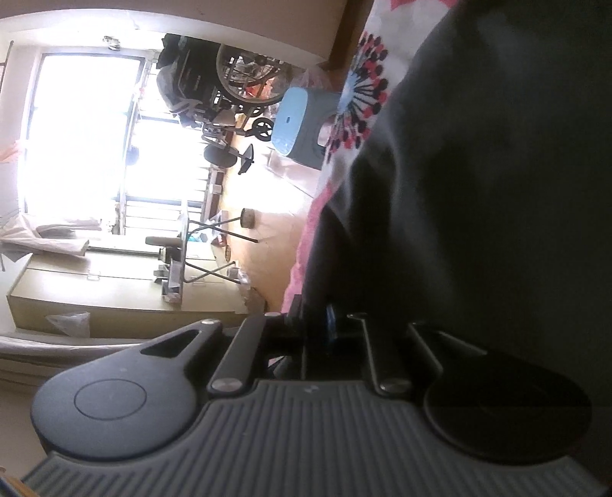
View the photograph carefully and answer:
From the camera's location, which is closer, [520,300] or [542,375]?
[542,375]

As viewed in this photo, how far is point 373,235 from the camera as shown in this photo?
0.17 m

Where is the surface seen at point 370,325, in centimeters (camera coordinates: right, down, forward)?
(1.9, 2.6, 9.0)

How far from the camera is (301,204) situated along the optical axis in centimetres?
147.1

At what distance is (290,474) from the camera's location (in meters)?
0.04

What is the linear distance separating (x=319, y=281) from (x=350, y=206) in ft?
0.17

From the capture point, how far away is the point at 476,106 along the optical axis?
4.32 inches

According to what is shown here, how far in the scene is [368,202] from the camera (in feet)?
0.54

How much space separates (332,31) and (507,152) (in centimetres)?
122.8

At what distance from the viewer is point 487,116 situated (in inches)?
4.27

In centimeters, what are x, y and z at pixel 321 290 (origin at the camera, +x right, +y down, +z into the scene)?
(0.4, 2.1, 14.0)

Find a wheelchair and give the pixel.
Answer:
(245, 77)

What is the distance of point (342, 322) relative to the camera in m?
0.10

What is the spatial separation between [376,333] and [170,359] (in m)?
0.06

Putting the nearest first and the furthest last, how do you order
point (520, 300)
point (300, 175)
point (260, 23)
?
point (520, 300) < point (260, 23) < point (300, 175)

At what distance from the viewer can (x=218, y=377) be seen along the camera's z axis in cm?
6.1

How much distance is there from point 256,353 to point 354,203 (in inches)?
4.56

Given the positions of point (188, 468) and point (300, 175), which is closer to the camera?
point (188, 468)
